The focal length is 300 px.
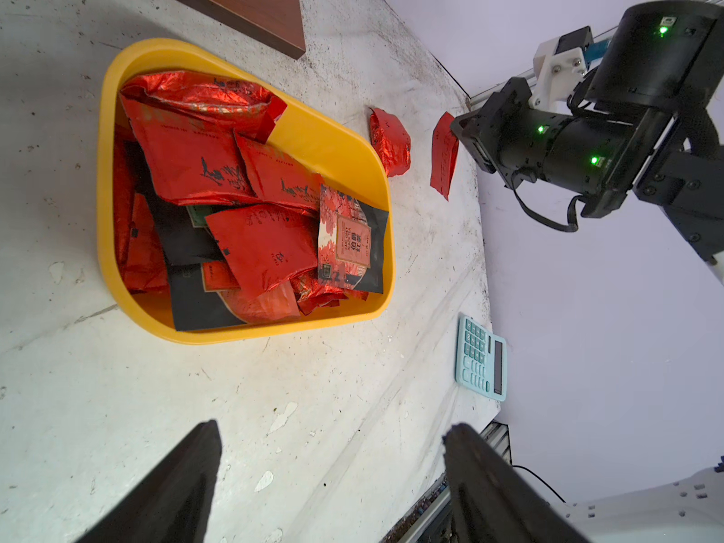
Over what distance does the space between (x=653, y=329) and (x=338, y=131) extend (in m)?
0.68

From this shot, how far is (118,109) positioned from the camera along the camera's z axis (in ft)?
0.49

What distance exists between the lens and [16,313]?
14.7 centimetres

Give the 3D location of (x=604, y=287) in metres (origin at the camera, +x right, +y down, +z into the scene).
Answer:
(0.473, 0.028, 0.646)

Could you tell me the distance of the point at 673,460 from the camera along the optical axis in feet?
1.93

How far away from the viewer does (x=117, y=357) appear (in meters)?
0.18

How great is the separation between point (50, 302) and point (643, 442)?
0.88m

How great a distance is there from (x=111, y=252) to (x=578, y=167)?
1.098 ft

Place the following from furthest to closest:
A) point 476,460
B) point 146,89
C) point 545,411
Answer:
1. point 545,411
2. point 146,89
3. point 476,460

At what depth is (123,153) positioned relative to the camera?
0.517ft

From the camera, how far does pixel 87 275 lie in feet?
0.56

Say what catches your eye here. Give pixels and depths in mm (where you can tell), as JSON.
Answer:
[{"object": "crinkled red tea bag", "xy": [389, 141], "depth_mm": 415}, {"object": "pale blue calculator", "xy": [481, 359], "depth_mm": 609}, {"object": "flat red tea bag", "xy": [444, 156]}, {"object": "yellow storage box", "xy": [107, 188], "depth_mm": 131}]

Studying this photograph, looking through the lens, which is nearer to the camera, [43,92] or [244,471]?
[43,92]

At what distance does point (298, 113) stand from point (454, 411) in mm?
505

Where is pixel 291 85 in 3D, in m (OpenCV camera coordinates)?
(-0.076, -0.186, 0.318)

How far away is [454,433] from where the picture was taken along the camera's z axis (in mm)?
93

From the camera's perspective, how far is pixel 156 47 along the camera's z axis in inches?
6.05

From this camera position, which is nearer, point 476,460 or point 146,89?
point 476,460
